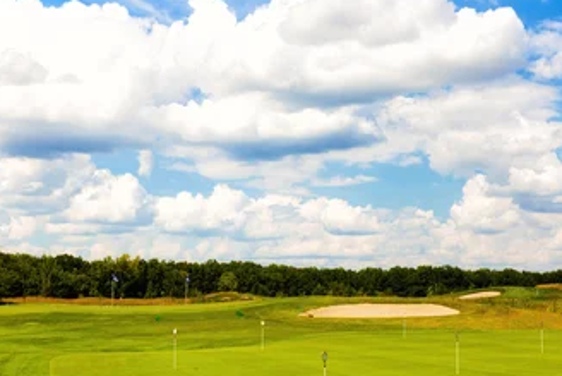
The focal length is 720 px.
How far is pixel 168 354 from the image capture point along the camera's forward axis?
131 ft

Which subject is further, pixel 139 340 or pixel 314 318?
pixel 314 318

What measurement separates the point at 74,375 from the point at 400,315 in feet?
155

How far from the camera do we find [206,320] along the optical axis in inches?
2579

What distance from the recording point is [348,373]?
98.5 feet

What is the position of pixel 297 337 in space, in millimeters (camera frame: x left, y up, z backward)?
(-1245, -11458, -54259)

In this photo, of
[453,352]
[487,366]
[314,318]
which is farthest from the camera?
[314,318]

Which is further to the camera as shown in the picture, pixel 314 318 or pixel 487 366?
pixel 314 318

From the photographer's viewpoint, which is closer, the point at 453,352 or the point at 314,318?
the point at 453,352

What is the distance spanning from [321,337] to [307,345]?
8358mm

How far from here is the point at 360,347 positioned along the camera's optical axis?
140 feet

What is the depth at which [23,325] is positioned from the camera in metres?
60.7

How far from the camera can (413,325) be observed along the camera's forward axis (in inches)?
2526

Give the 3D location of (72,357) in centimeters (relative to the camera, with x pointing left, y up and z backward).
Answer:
(1118, -911, -3731)

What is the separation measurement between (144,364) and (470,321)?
132 feet

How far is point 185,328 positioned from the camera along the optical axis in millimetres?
58841

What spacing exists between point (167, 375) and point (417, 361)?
41.0ft

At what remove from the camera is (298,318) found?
227 ft

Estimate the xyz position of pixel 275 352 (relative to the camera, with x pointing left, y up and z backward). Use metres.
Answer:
(0.34, -9.30, -39.78)

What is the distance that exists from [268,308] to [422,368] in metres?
45.0

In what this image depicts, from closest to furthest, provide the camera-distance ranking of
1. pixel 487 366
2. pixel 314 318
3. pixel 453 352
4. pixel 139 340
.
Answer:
pixel 487 366
pixel 453 352
pixel 139 340
pixel 314 318

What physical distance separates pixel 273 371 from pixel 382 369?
484 cm

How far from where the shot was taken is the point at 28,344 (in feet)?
156
